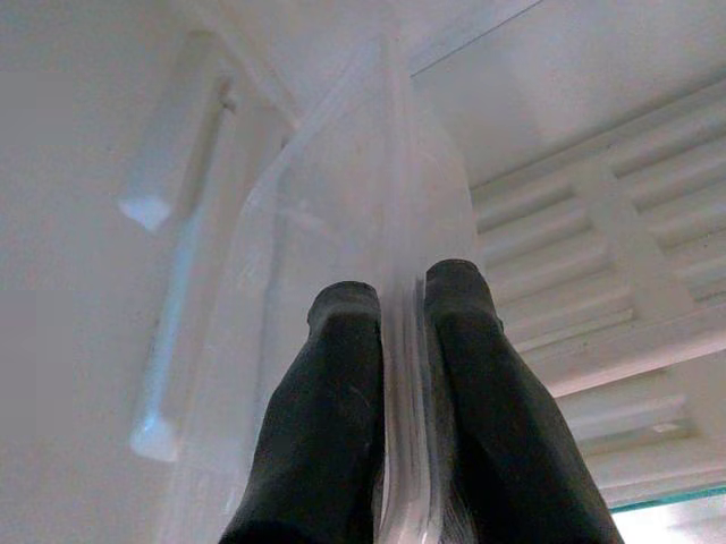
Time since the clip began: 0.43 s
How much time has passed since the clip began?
0.43 s

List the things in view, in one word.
Gripper, plastic, walls, ledges, ribs

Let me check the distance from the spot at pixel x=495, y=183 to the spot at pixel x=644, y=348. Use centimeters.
17 centimeters or so.

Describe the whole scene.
Two black gripper fingers reach up from the bottom of the view, with a translucent plastic sheet or bag between them. Around them are pale walls, with a raised moulded ledge on the left and a row of ribs or slats on the right.

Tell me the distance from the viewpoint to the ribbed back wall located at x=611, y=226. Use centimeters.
Roughly 31 centimeters.

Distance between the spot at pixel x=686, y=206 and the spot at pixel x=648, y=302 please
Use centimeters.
That's roughly 7 centimeters.

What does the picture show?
Two dark gripper fingers hold a clear, thin plastic item inside a pale, moulded enclosure.

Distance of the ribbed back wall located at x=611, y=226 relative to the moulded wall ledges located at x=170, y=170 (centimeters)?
It comes to 28 centimeters.

